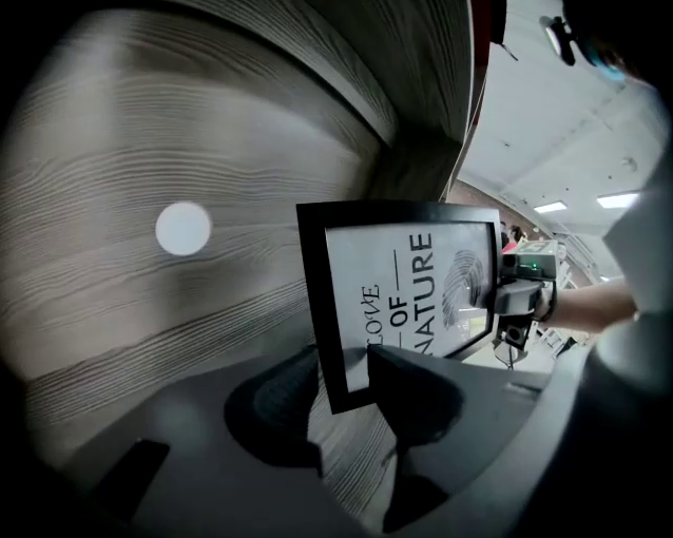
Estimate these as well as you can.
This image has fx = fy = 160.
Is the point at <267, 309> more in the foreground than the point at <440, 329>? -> nope
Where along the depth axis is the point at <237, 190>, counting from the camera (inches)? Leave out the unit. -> 5.0
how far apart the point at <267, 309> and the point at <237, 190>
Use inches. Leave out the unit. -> 7.3
